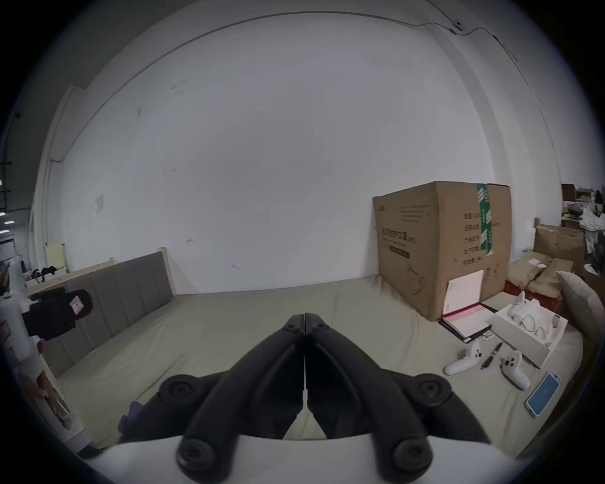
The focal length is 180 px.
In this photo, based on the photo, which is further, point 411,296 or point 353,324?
point 411,296

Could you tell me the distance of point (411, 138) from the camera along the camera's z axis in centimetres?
96.8

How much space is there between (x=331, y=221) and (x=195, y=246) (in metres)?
0.936

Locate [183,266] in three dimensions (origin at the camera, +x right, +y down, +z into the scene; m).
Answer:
(-0.881, 0.181, 1.130)

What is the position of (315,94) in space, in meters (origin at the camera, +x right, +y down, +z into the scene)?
(0.088, -1.016, 0.951)

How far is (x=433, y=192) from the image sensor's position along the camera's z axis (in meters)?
0.461

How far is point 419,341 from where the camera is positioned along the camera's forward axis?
42.9 cm

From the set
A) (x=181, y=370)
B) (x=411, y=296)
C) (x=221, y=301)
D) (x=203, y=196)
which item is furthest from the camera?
(x=203, y=196)

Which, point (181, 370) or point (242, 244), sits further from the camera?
point (242, 244)

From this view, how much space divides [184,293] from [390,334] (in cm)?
137.1

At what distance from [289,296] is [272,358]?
94.8 centimetres

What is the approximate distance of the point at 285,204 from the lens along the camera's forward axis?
106.6cm

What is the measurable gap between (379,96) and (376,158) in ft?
1.699

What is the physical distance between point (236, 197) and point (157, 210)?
71.1cm

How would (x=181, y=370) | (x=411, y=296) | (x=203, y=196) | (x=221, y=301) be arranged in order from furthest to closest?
(x=203, y=196) → (x=221, y=301) → (x=411, y=296) → (x=181, y=370)

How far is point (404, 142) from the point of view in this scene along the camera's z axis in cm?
97.7

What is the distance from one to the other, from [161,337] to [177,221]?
826 mm

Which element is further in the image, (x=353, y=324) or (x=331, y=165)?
(x=331, y=165)

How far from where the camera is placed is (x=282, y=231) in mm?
1087

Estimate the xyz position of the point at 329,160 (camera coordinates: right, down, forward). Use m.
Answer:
(0.164, -0.502, 1.023)

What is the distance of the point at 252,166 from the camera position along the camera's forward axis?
103.5cm

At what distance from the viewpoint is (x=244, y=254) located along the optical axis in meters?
1.108

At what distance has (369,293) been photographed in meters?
0.847
